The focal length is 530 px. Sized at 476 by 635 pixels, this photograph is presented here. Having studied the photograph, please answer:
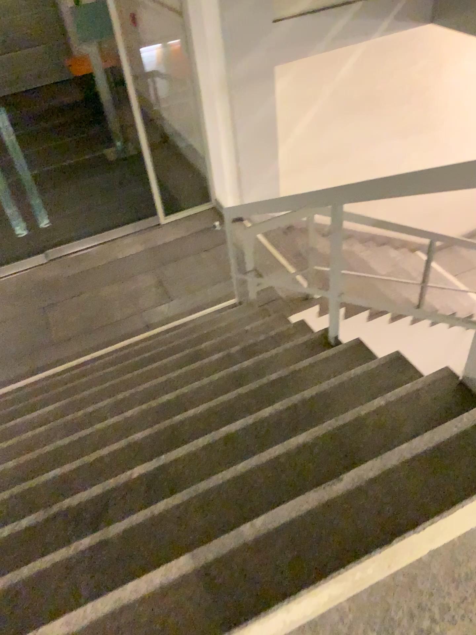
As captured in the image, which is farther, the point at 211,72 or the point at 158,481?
the point at 211,72

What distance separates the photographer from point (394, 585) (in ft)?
3.94

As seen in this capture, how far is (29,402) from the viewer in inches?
137

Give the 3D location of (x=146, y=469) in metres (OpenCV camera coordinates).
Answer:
(-0.36, 0.63, 2.09)

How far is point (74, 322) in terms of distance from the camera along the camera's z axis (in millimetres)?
4703

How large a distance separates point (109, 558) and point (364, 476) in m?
0.83

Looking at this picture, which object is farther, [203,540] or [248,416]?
[248,416]

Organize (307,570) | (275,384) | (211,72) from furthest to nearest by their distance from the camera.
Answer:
1. (211,72)
2. (275,384)
3. (307,570)

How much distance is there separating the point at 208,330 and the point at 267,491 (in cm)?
220

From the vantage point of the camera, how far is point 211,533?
167 cm

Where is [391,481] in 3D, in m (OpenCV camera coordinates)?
(0.46, 0.51, 1.57)

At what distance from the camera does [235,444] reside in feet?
6.86

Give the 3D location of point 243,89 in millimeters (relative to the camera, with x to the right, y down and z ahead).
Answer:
(56, -2034, 4840)

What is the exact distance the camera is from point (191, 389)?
2805 mm

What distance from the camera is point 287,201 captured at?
2.48 meters

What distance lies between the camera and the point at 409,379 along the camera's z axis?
2203 millimetres

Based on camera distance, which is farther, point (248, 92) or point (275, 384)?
point (248, 92)

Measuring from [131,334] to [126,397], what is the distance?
4.69ft

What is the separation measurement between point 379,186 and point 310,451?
3.24ft

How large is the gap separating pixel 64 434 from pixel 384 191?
198 centimetres

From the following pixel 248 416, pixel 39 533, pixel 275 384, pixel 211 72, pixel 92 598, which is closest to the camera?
pixel 92 598

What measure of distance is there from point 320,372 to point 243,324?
131cm

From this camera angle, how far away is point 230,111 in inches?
195
